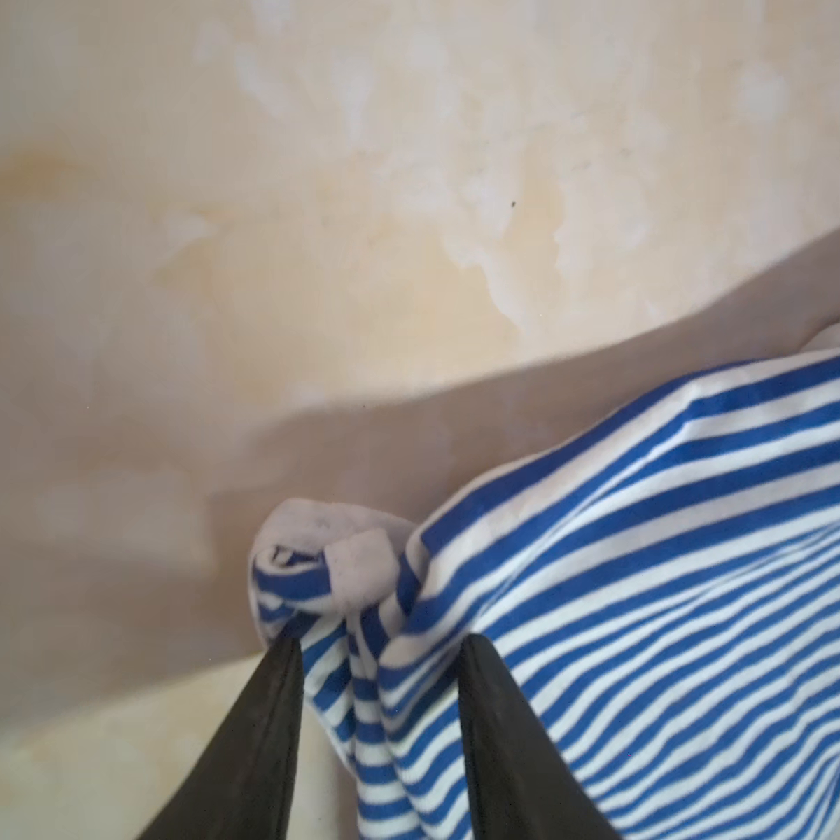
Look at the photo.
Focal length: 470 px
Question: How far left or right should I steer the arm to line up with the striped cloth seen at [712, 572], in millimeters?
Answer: Right 81 millimeters.

